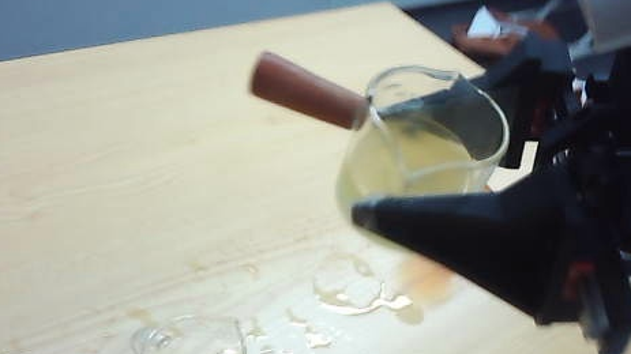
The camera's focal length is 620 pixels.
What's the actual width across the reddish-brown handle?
1.6 centimetres
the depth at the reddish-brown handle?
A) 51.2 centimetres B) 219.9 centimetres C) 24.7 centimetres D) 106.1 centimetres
C)
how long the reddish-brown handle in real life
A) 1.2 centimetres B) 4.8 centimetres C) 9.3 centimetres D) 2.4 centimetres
B)
